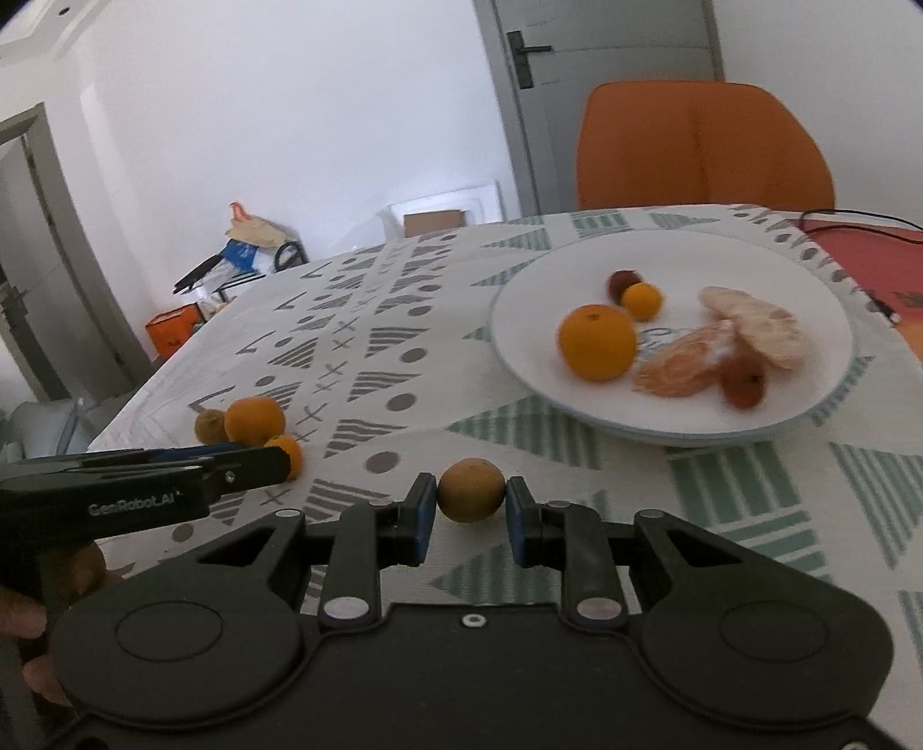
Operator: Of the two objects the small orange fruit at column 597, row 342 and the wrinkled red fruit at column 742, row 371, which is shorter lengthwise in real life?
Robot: the wrinkled red fruit
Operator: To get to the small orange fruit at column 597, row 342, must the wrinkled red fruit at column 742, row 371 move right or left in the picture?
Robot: left
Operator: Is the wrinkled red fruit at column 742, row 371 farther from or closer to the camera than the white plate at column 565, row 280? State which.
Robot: closer
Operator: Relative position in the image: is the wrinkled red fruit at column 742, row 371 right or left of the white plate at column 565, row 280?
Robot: right
